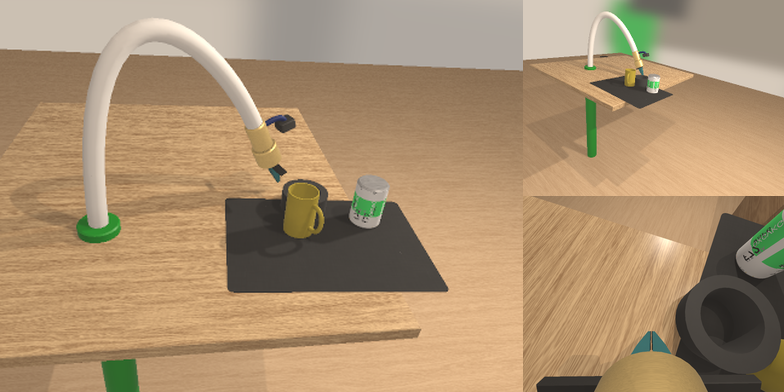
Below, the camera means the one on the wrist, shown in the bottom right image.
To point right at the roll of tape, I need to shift 5.2 inches to the right and 0.5 inches up.
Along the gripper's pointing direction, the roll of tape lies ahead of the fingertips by 0.3 inches.
